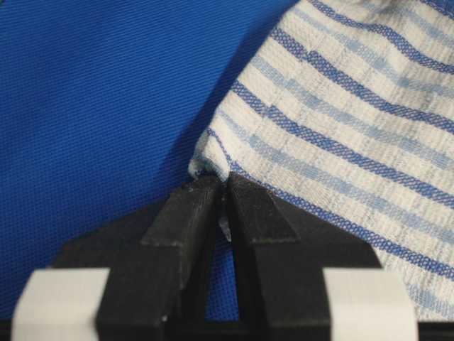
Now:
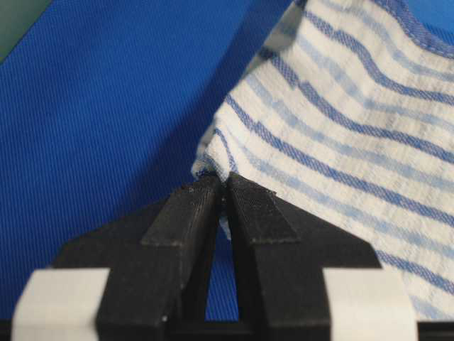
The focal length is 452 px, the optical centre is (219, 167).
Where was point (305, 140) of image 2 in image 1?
[327, 120]
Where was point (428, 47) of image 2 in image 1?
out of view
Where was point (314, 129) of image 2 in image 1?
[339, 109]
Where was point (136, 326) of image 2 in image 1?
on the gripper
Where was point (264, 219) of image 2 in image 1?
on the gripper
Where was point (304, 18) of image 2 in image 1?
out of view
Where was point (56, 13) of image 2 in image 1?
out of view
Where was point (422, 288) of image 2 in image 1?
out of view
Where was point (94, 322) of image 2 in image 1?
on the gripper
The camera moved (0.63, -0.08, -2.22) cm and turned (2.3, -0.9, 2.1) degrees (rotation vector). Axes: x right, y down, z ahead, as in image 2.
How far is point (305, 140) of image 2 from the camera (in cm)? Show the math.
In image 1: (327, 120)
Lens distortion: small
Without the rotation = (327, 120) rotated by (-2.3, 0.9, -2.1) degrees = (333, 134)
Shift in x = 333 - 305 = 28 px
Pixels from centre = 333 - 219 = 114 px
Depth = (focal length · move right - pixels from centre · move ahead) / shift = (452 · 0.63 - 114 · (-2.22)) / 28 = (284.76 - (-253.08)) / 28 = 537.84 / 28 = 19.2 cm
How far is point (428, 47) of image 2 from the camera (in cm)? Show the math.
In image 1: out of view, so can't triangulate
Depth by eye ≈ 21.1 cm
